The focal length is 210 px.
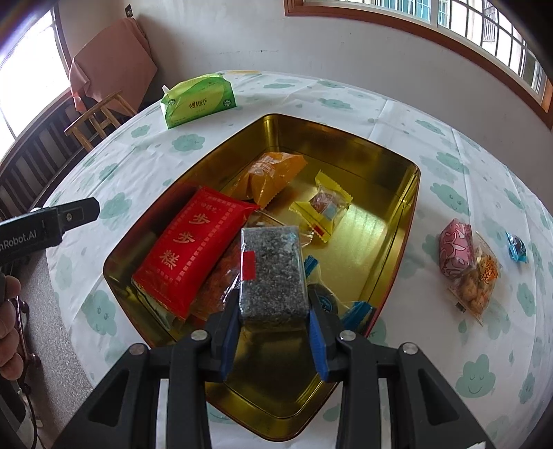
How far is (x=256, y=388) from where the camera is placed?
0.123 metres

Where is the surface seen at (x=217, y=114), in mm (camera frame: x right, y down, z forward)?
(-99, -226, 327)

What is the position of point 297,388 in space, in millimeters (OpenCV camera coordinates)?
(18, 105, 121)

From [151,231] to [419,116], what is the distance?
510mm

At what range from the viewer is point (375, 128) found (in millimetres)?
276

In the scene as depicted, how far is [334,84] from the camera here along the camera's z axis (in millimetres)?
394

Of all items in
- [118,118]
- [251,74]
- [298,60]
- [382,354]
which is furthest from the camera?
[118,118]

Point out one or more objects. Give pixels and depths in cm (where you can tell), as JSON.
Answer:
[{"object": "orange packet", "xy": [272, 173], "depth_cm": 18.1}, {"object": "open tin", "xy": [408, 207]}, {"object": "pink patterned pouch", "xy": [454, 252], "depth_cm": 13.3}, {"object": "reddish-orange clear bag", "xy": [217, 287]}, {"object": "yellow-edged clear wrapper", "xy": [325, 207]}, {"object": "red cake packet", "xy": [193, 249], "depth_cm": 14.7}]

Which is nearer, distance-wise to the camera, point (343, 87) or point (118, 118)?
point (343, 87)

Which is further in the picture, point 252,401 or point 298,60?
point 298,60

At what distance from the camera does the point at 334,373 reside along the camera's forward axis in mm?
62

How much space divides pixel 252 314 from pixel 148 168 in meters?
0.282

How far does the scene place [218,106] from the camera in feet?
1.050

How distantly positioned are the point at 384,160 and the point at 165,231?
0.212 metres

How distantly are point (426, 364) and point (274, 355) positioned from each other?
0.352 feet

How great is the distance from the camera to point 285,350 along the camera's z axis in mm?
137

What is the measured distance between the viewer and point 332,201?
0.563ft

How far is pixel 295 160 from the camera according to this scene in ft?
0.631
